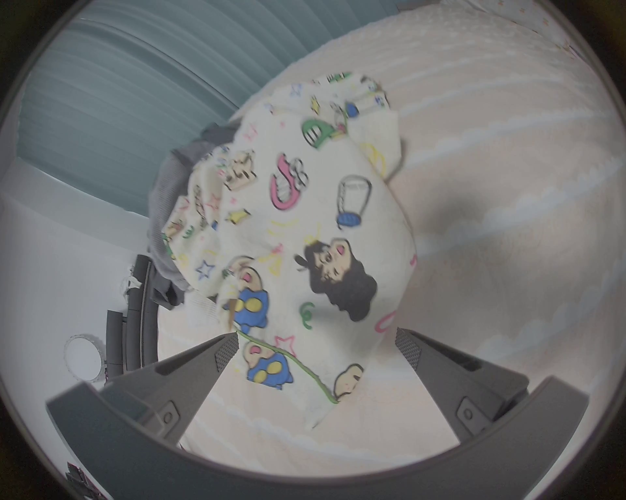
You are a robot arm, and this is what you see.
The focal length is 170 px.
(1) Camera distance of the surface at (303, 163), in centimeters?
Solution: 12.8 centimeters
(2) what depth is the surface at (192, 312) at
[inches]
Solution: 8.0 inches
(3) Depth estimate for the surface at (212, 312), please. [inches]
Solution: 8.1 inches
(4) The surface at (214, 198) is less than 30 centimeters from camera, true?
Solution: yes
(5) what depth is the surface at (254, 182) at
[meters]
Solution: 0.155 meters
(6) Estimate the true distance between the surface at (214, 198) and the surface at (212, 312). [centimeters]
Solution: 15.2 centimeters
